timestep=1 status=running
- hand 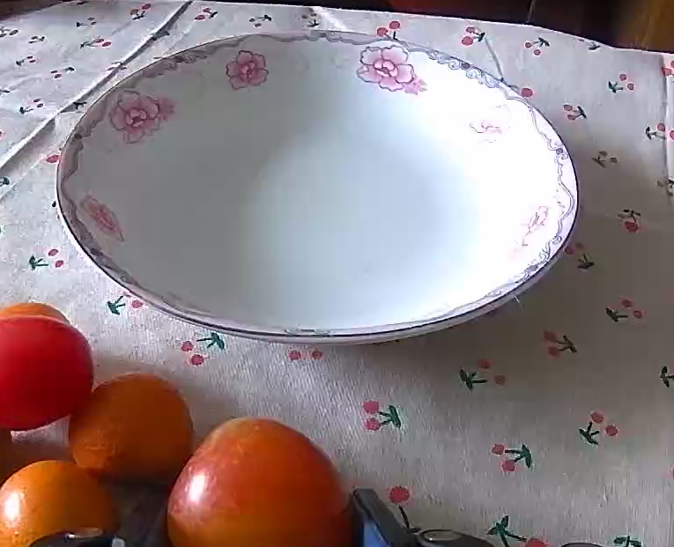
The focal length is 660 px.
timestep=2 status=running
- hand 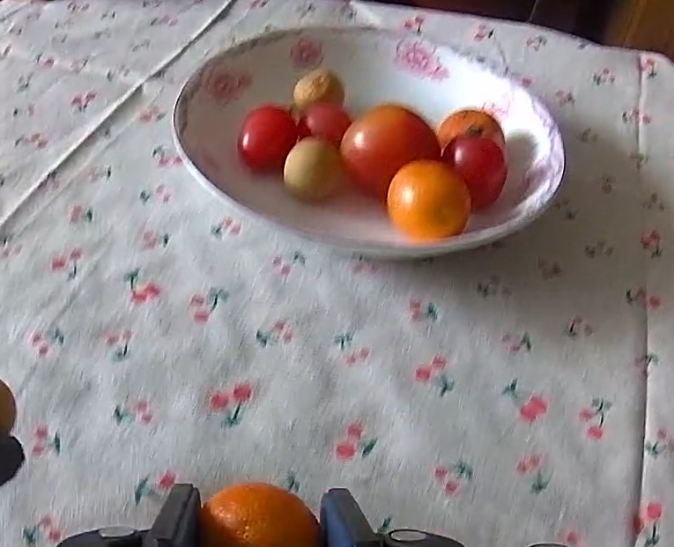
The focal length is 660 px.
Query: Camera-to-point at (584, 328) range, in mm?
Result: 266
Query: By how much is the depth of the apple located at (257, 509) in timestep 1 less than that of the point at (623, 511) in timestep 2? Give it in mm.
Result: 80
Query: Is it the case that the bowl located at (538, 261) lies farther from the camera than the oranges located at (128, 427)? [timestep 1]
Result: Yes.
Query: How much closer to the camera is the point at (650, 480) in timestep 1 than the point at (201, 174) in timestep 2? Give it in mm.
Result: 90
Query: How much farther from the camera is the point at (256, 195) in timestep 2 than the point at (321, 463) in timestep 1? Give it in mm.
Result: 147
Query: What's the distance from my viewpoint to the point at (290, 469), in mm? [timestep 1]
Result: 134
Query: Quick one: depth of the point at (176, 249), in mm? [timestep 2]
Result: 277
